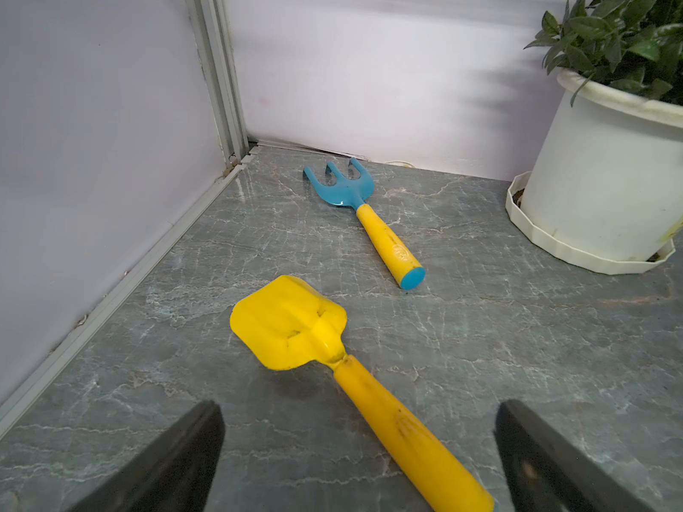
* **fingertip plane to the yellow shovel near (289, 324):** 95 mm.
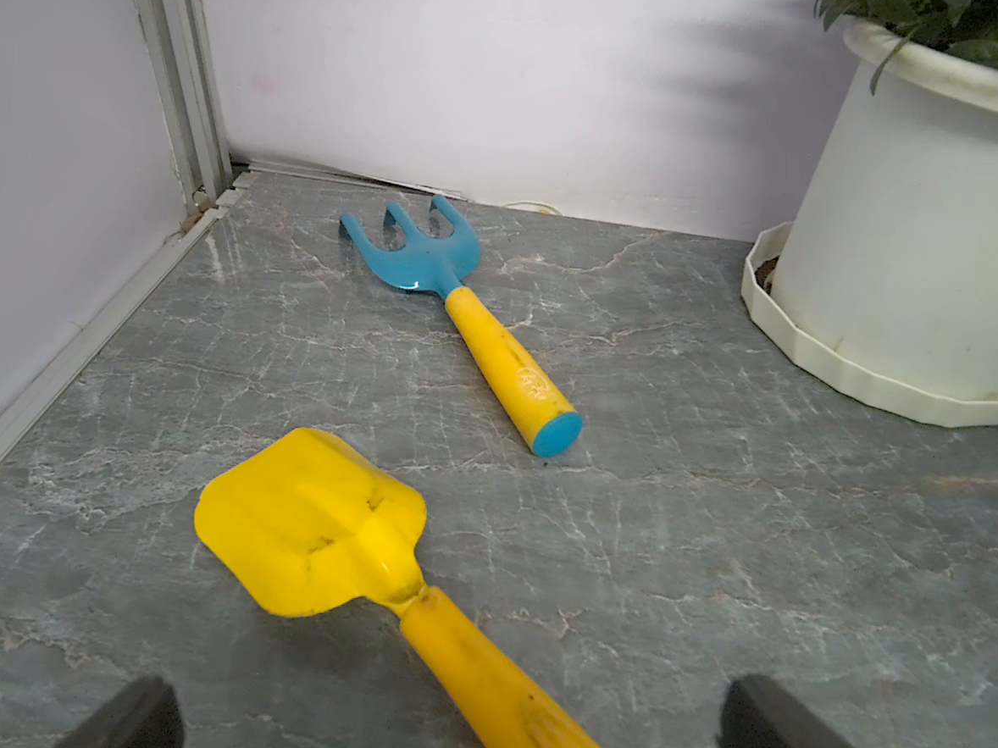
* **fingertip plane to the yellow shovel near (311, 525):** 95 mm.
